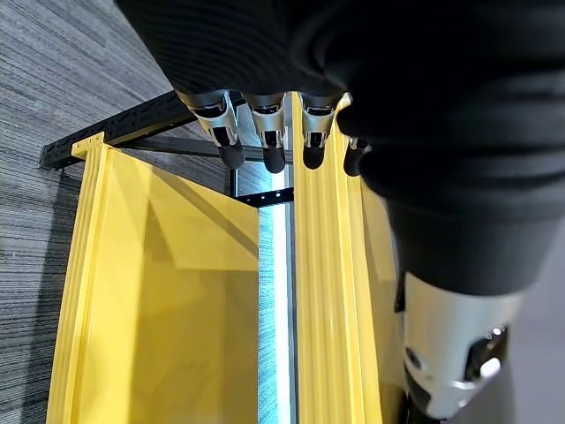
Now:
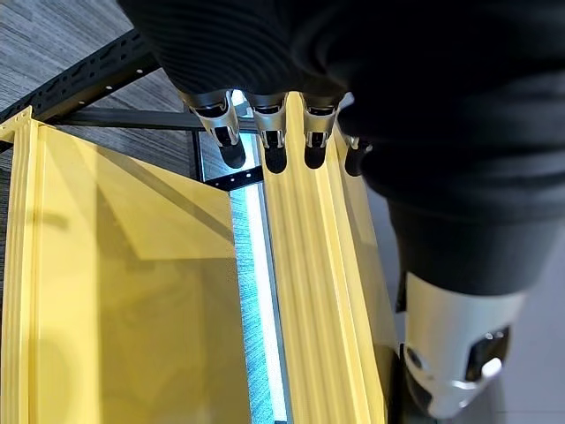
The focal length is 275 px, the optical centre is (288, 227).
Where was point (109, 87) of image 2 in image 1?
[171, 124]
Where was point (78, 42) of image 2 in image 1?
[140, 66]
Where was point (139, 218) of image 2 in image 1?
[179, 231]
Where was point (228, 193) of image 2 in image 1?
[257, 209]
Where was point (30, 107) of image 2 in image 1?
[102, 133]
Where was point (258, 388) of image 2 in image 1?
[266, 398]
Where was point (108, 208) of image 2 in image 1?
[155, 222]
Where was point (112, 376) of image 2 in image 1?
[143, 372]
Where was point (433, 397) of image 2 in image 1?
on the gripper
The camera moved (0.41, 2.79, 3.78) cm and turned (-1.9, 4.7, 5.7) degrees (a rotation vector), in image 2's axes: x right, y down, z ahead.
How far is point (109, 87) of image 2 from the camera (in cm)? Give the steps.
In image 1: (171, 124)
Lens distortion: small
Corrected for the turn = (171, 124) rotated by (1.9, -4.7, -5.7) degrees = (131, 123)
Disparity in y = 123 - 87 = 36 px
Pixels from centre = 123 - 227 = -104 px
Depth = (focal length * move down - pixels from centre * move ahead) / disparity = (275 * 2.79 - (-104) * 3.78) / 36 = (767.25 - (-393.12)) / 36 = 1160.37 / 36 = 32.2 cm
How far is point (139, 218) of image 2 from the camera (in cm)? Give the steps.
In image 1: (179, 231)
Lens distortion: small
Corrected for the turn = (179, 231) rotated by (1.9, -4.7, -5.7) degrees = (153, 234)
Disparity in y = 234 - 218 = 16 px
Pixels from centre = 234 - 227 = 7 px
Depth = (focal length * move down - pixels from centre * move ahead) / disparity = (275 * 2.79 - 7 * 3.78) / 16 = (767.25 - 26.46) / 16 = 740.79 / 16 = 46.3 cm
